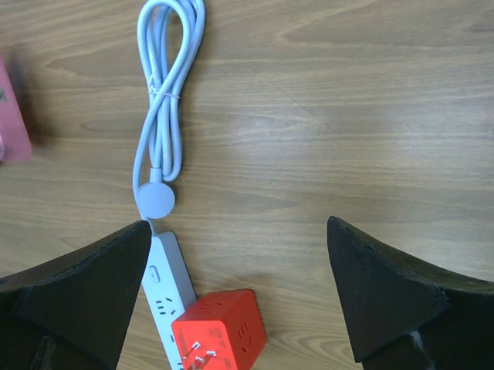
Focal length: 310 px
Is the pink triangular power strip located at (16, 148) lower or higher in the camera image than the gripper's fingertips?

Higher.

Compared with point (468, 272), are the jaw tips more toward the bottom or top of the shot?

Top.

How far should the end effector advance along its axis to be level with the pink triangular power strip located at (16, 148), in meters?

0.178

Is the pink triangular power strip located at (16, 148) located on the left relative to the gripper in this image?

Yes.

